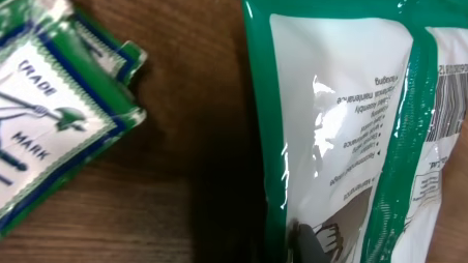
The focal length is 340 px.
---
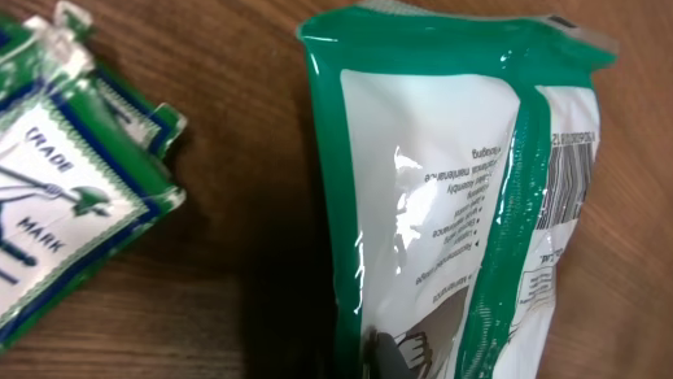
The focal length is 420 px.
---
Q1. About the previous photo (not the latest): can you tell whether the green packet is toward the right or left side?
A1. Left.

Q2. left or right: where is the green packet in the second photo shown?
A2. Left.

